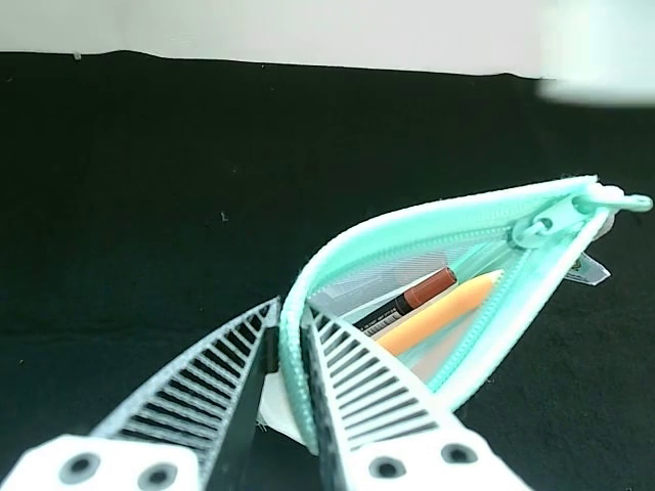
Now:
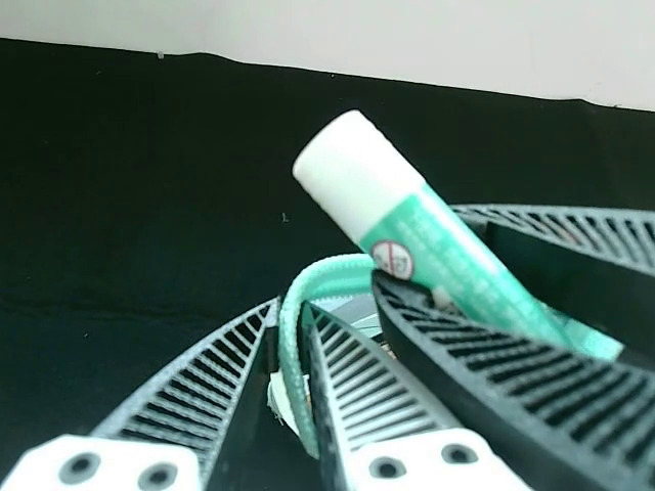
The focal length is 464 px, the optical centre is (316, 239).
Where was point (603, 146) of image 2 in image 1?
[532, 119]
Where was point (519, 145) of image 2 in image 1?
[453, 124]
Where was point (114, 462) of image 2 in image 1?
on the gripper
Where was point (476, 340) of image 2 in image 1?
moved
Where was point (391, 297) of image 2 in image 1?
moved
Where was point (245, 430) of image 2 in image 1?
on the gripper
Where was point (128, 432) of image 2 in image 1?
on the gripper
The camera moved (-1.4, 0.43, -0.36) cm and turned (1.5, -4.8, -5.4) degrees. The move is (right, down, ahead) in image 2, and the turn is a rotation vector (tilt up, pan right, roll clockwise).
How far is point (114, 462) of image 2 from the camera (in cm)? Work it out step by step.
Match in image 1: it moves with the camera, so can't triangulate
Depth ≈ 7.4 cm
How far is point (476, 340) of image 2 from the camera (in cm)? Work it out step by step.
Match in image 1: it moved, so can't triangulate
Depth ≈ 10.5 cm
